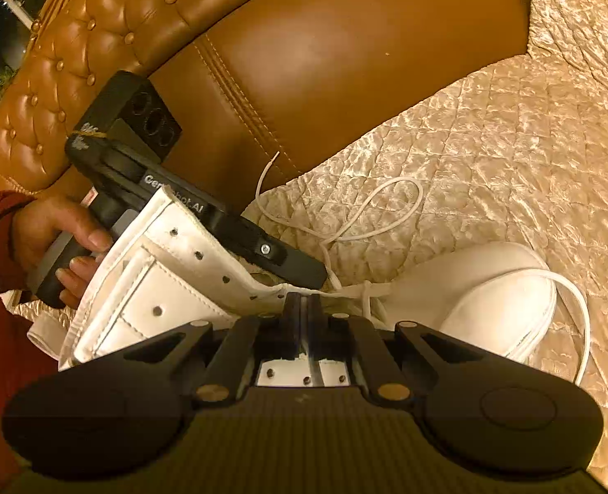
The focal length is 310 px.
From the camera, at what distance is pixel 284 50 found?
0.36 meters

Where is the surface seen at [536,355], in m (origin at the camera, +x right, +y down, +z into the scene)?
(0.178, 0.084, 0.174)

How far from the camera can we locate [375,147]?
385 mm

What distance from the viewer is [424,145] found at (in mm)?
343

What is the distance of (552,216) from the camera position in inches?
8.46

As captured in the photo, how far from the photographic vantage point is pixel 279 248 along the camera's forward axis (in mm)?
224

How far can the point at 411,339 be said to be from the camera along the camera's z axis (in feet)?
0.26

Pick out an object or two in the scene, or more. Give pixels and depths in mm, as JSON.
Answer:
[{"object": "white shoe", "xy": [487, 292], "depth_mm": 164}, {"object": "cover", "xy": [508, 143], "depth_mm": 278}]

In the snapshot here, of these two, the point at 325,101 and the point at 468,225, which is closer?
the point at 468,225

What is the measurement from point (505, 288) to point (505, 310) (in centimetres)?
1.4

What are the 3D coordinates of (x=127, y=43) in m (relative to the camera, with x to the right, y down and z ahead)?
(-0.287, -0.329, 0.356)

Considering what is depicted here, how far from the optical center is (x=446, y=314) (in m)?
0.17

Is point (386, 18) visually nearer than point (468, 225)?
No

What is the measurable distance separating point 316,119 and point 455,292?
316 mm

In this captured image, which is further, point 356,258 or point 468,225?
point 356,258

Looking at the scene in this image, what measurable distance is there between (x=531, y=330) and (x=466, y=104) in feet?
1.03

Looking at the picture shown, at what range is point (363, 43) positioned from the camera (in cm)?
34.8

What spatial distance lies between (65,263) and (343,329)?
20.9cm
